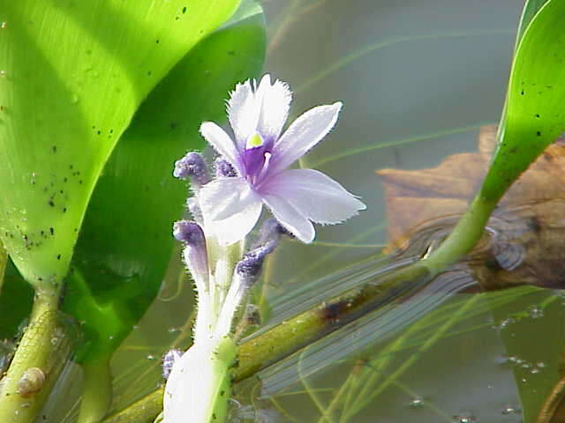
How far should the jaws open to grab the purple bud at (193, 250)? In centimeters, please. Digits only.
0.6
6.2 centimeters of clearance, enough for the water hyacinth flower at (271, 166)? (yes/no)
Yes
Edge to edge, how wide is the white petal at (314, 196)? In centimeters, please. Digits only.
1.2
